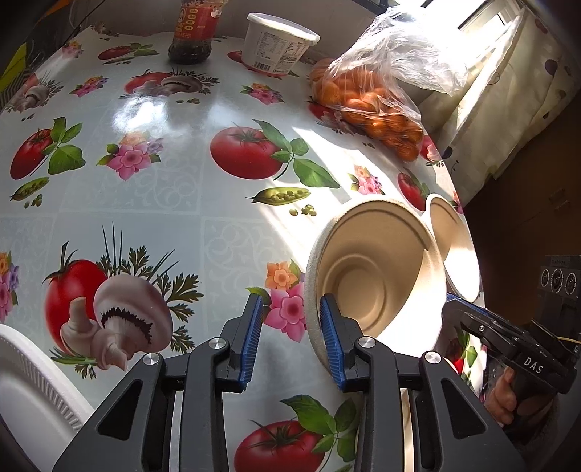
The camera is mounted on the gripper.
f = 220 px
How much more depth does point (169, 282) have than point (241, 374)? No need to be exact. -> 0.06 meters
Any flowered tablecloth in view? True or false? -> true
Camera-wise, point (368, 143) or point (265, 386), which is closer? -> point (265, 386)
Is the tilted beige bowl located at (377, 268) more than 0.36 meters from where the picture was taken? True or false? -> false
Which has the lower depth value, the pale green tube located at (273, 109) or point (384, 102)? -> not in frame
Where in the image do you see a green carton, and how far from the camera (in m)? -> not in view
